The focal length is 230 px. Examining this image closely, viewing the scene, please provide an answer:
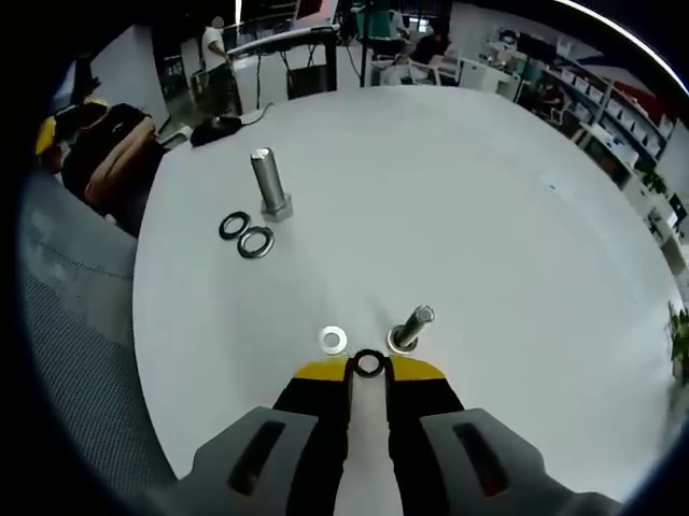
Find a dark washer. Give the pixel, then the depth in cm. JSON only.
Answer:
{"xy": [368, 363], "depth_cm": 13.8}

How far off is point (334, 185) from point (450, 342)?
18.9 centimetres

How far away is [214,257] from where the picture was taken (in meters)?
0.183

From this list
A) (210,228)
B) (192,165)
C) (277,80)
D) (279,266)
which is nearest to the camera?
(279,266)

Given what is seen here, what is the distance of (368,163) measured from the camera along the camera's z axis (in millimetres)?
260

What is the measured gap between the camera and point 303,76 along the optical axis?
56.32 inches

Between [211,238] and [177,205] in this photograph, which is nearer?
[211,238]

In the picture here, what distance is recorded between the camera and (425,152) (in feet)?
0.931

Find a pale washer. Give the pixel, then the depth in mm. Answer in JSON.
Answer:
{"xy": [334, 340], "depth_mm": 148}

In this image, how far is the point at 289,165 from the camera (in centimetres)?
26.0

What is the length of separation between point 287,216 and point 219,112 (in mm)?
3646

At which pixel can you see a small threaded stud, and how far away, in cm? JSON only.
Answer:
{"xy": [410, 328], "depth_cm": 10.9}

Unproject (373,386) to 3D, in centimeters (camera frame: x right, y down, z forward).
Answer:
(0.9, 8.4, 13.1)

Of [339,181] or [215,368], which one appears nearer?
[215,368]

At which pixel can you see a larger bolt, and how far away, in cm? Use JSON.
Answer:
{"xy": [269, 185], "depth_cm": 17.6}

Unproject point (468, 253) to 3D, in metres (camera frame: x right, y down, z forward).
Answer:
(0.099, -0.004, 0.191)

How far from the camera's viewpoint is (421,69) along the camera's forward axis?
1.556 meters

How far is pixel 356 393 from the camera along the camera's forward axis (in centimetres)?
12.8

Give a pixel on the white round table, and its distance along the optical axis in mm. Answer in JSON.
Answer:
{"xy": [517, 215], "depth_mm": 223}

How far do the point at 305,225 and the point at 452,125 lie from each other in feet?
1.155

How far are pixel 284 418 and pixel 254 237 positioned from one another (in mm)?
171

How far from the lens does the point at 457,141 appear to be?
31.4 cm
